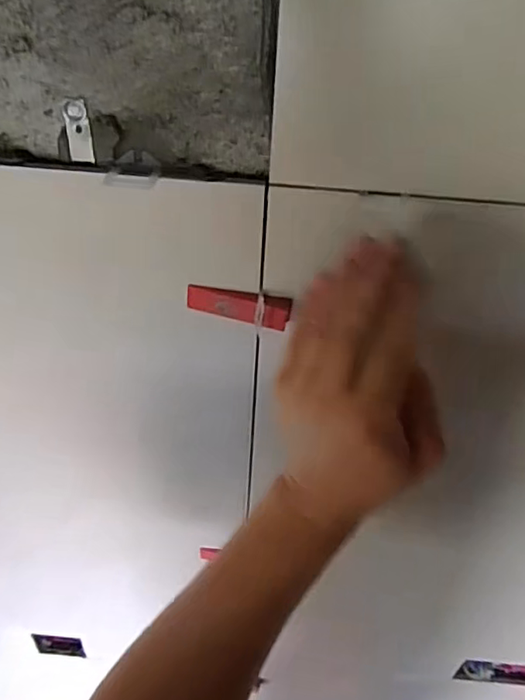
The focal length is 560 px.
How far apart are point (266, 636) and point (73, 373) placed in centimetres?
98.7

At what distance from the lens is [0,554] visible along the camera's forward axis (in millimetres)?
1228

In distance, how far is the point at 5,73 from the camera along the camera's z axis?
33.3 cm

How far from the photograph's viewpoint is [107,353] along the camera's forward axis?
1.264 m

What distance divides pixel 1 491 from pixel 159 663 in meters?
1.013

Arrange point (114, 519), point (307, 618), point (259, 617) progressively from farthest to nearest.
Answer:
point (114, 519)
point (307, 618)
point (259, 617)

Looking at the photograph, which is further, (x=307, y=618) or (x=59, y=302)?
(x=59, y=302)

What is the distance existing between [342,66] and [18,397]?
38.34 inches

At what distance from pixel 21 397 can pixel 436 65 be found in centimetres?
101.9

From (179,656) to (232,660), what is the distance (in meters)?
0.032

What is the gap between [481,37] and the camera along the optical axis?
44.8 cm

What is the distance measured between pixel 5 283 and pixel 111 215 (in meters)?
0.245

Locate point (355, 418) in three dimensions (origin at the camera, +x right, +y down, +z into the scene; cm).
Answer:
(4.7, 3.5, 28.6)

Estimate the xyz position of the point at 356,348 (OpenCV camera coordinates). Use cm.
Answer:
(4.8, -0.1, 28.3)

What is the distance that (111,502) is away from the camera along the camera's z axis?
1.324m

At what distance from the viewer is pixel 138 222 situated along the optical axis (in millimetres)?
1177

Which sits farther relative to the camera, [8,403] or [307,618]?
[8,403]

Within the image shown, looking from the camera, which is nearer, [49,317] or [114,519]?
[49,317]

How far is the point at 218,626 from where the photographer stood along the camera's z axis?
1.122 feet

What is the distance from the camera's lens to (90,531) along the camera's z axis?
1306 millimetres

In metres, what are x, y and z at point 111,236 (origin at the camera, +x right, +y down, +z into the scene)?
(-0.311, -0.233, 1.150)

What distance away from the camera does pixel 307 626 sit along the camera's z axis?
1.044 metres

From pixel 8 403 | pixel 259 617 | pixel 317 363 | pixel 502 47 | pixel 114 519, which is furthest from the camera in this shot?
pixel 114 519
